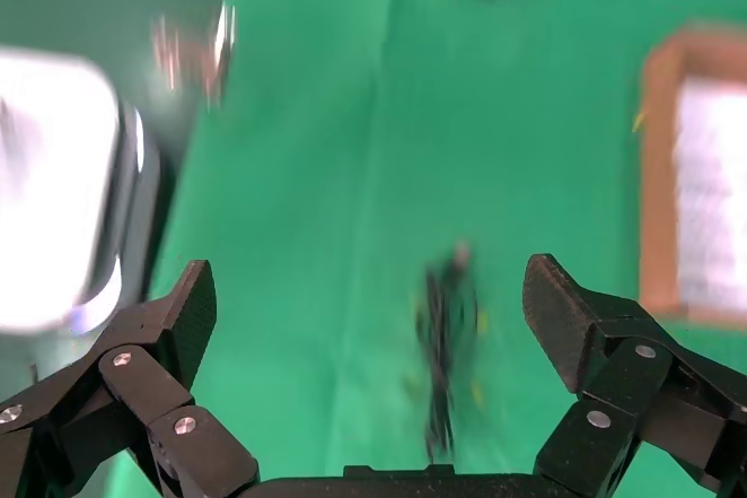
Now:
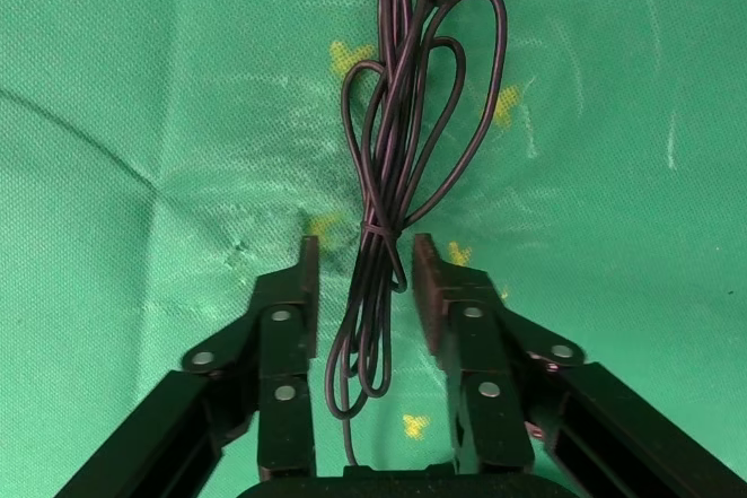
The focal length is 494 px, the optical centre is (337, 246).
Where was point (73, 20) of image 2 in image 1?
[308, 257]
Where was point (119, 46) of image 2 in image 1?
[324, 266]
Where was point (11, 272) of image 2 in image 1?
[268, 365]
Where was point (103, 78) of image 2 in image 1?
[317, 278]
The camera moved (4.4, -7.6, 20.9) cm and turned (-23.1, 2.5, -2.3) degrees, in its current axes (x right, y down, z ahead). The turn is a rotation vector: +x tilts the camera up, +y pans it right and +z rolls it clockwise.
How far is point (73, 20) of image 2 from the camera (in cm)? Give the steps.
Match in image 1: (308, 257)
Lens distortion: small
Corrected for the turn = (308, 257) rotated by (23.1, -2.5, 2.3) degrees = (287, 46)
Shift in x = 287 - 73 = 214 px
Pixels from centre = 287 - 337 = -50 px
Depth = (focal length × move right - pixels from centre × move ahead) / shift = (494 × 4.4 - (-50) × 20.9) / 214 = (2173.6 - (-1045)) / 214 = 3218.6 / 214 = 15.0 cm
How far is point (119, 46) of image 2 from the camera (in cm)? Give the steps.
Match in image 1: (324, 266)
Lens distortion: small
Corrected for the turn = (324, 266) rotated by (23.1, -2.5, 2.3) degrees = (304, 57)
Shift in x = 304 - 119 = 185 px
Pixels from centre = 304 - 337 = -33 px
Depth = (focal length × move right - pixels from centre × move ahead) / shift = (494 × 4.4 - (-33) × 20.9) / 185 = (2173.6 - (-689.7)) / 185 = 2863.3 / 185 = 15.5 cm
